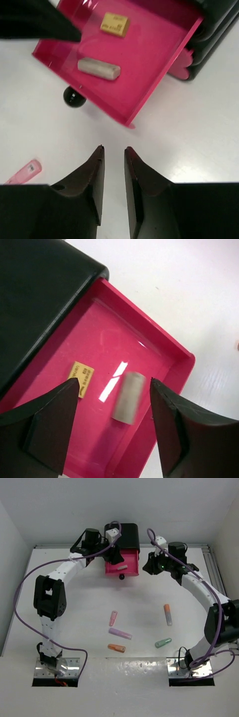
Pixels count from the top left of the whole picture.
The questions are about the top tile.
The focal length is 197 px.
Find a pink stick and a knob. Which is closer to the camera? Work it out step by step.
Pink stick: pixel (24, 173), depth ≈ 36.3 cm
Knob: pixel (74, 96), depth ≈ 25.0 cm
Compare the depths: 25.0 < 36.3
Closer: knob
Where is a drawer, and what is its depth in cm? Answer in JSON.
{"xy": [154, 50], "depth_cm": 23.7}
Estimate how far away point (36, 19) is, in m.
0.17
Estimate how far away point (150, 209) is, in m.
0.05
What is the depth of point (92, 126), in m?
0.36
